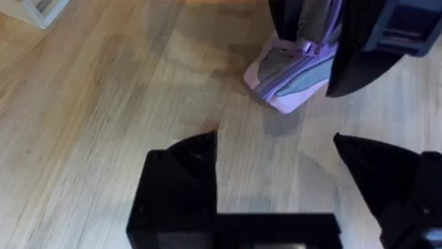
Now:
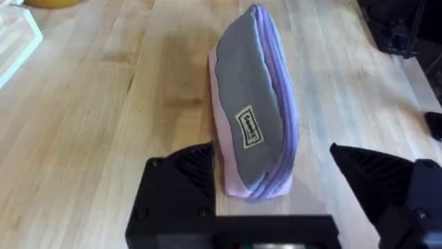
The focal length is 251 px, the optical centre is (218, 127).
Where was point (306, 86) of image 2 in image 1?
hidden
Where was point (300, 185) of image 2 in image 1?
[324, 106]
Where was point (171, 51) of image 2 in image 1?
out of view
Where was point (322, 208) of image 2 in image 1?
[339, 128]
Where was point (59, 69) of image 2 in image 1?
out of view
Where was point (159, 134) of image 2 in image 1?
[207, 41]
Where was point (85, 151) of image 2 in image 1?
[146, 43]
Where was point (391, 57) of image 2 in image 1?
out of view
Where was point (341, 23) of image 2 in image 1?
out of view
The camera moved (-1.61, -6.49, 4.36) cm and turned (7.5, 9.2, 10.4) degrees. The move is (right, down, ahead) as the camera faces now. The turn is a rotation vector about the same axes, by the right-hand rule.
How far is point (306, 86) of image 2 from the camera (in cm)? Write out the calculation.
In image 1: hidden, so can't triangulate
Depth ≈ 34.3 cm
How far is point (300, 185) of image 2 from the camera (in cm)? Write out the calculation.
In image 1: (324, 106)
Lens distortion: small
With the camera's turn undone = (324, 106) rotated by (-7.5, -9.2, -10.4) degrees = (277, 125)
Parallax in y = 125 - 185 = -60 px
Pixels from centre = 125 - 127 = -2 px
Depth = (focal length × move down - pixels from centre × move ahead) / parallax = (251 × (-6.49) - (-2) × 4.36) / (-60) = (-1628.99 - (-8.72)) / (-60) = -1620.27 / (-60) = 27.0 cm
